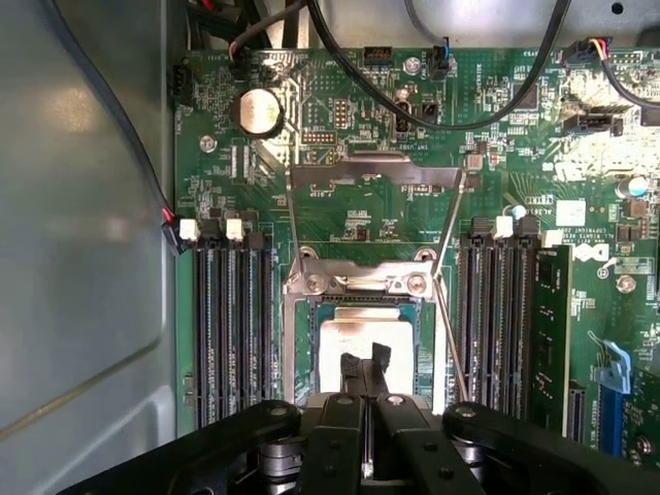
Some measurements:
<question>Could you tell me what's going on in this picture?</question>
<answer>A black robotic gripper reaches over a green computer motherboard in a grey metal case, with its tips above a silver-topped processor in a socket.</answer>
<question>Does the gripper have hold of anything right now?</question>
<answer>Nothing clearly held; its tips are over the processor</answer>
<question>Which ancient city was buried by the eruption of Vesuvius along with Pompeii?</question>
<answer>Herculaneum</answer>
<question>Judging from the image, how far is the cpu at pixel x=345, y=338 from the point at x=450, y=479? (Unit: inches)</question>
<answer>4.4</answer>
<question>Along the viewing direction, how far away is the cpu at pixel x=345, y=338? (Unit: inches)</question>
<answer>7.2</answer>
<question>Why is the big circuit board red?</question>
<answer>It isn't red; it's green</answer>
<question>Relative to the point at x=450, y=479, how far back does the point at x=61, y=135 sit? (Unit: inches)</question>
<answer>1.8</answer>
